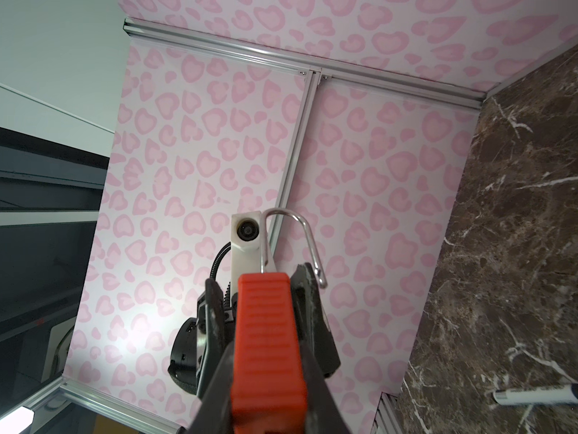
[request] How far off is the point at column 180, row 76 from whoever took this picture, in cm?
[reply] Its depth is about 68 cm.
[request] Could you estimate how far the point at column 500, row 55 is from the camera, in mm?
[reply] Approximately 503 mm.
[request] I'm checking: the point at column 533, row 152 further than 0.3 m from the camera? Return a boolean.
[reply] true
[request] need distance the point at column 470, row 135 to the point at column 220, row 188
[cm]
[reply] Approximately 66 cm.
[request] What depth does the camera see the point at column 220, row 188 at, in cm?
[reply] It's about 69 cm away.
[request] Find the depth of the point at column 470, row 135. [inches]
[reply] It's about 26 in away.
